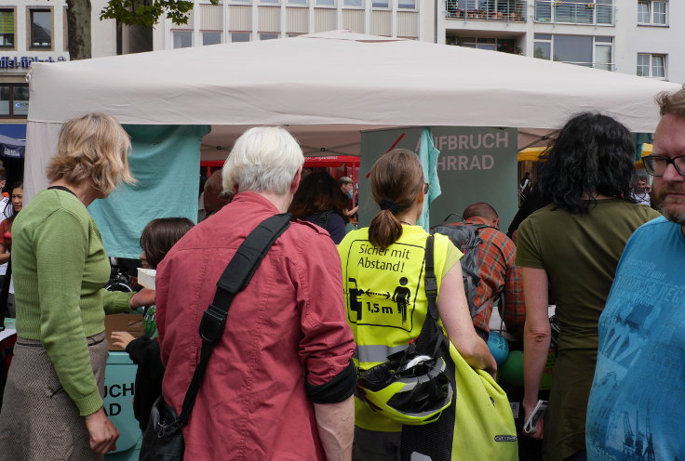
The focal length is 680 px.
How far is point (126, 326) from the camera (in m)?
3.52
